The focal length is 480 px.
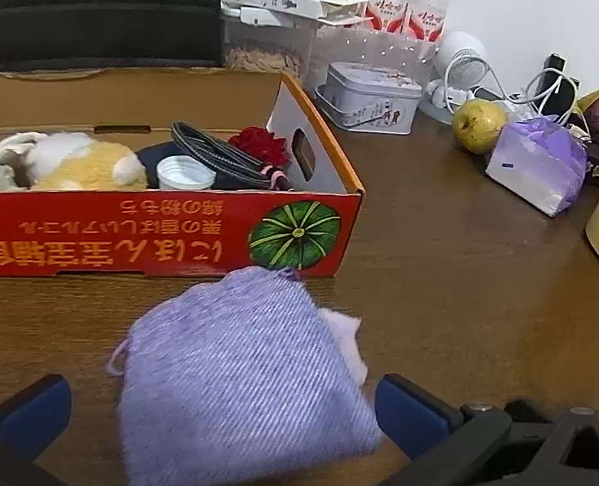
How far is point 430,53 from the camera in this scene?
614 mm

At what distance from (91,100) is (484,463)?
0.469 metres

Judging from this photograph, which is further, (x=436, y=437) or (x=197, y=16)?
(x=197, y=16)

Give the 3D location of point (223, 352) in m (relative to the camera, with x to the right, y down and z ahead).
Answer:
(-0.032, 0.047, 0.199)

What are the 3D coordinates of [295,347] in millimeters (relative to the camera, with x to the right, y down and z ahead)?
(-1, 46, 207)

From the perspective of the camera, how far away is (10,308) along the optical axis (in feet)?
0.849

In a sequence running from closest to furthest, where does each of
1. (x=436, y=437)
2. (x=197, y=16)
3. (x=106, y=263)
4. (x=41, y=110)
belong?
(x=436, y=437), (x=106, y=263), (x=41, y=110), (x=197, y=16)

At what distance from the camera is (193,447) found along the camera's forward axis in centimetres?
15.7

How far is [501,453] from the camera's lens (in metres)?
0.086

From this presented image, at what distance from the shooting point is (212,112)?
1.560ft

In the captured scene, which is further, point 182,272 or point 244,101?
point 244,101

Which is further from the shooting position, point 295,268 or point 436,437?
point 295,268

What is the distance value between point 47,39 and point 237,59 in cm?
21.7

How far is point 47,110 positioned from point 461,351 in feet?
1.440

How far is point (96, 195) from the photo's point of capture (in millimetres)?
253

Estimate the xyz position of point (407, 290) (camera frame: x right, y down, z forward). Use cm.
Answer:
(8.1, 3.4, 34.9)

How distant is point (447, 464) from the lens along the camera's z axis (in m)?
0.075

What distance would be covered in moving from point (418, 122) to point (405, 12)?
0.153m

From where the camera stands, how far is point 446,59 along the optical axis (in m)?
0.617

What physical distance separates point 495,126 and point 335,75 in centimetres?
20.5

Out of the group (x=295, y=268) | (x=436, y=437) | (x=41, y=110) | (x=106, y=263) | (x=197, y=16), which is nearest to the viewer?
(x=436, y=437)

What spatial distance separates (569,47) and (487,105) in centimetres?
33.0

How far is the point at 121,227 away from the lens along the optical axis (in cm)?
27.1
